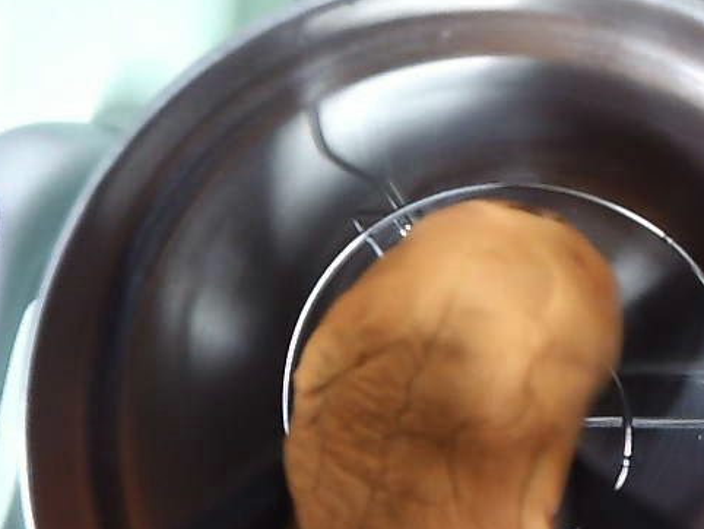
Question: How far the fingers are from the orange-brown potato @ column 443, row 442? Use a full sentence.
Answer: The orange-brown potato @ column 443, row 442 is located 29mm from the end effector's fingertips.

